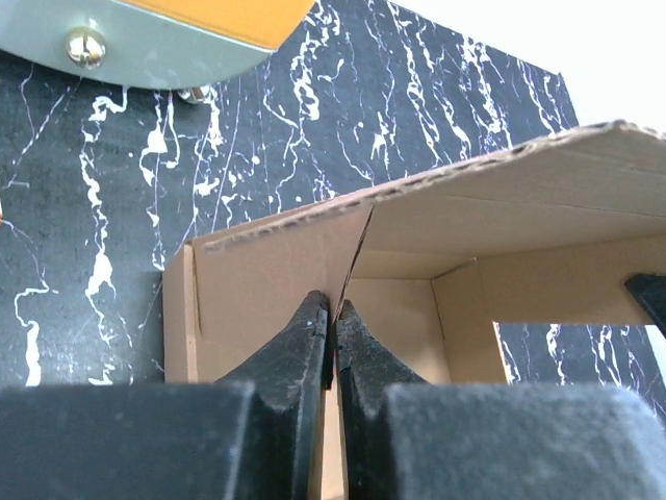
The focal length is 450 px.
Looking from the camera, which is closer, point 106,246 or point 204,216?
point 106,246

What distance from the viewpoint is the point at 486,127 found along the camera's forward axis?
1.946 ft

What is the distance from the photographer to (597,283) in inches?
12.14

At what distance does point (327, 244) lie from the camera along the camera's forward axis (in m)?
0.142

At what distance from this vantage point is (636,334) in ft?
2.076

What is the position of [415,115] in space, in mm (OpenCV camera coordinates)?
(96, -156, 520)

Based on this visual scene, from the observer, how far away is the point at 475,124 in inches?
22.88

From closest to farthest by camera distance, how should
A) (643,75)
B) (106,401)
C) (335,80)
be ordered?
(106,401)
(335,80)
(643,75)

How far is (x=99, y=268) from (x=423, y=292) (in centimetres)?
26.7

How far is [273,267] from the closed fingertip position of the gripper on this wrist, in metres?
0.038

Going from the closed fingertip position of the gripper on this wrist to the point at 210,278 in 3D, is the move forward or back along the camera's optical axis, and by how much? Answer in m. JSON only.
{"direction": "forward", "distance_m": 0.084}

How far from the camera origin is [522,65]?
27.92 inches

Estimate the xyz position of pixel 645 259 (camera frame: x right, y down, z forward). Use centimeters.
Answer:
(20.1, 0.6, 28.4)

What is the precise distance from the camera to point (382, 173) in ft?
1.509

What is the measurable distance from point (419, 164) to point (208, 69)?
0.862 ft

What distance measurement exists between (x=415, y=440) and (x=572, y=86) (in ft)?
3.001

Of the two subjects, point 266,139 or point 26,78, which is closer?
point 26,78

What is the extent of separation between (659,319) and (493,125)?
0.397 meters

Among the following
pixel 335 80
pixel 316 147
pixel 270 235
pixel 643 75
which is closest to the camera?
pixel 270 235

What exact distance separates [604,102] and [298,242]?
810 millimetres

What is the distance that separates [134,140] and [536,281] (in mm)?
320

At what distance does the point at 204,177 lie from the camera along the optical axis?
0.352 m

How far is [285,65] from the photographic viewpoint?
0.436m

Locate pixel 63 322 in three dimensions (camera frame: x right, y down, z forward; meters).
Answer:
(-0.162, 0.044, 0.271)

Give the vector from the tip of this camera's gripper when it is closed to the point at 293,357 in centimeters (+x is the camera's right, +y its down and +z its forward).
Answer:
(-0.8, 0.3, -5.5)

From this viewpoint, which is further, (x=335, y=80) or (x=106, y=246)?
(x=335, y=80)

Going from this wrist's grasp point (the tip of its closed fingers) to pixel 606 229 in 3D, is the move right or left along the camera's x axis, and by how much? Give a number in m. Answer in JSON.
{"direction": "right", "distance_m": 0.156}
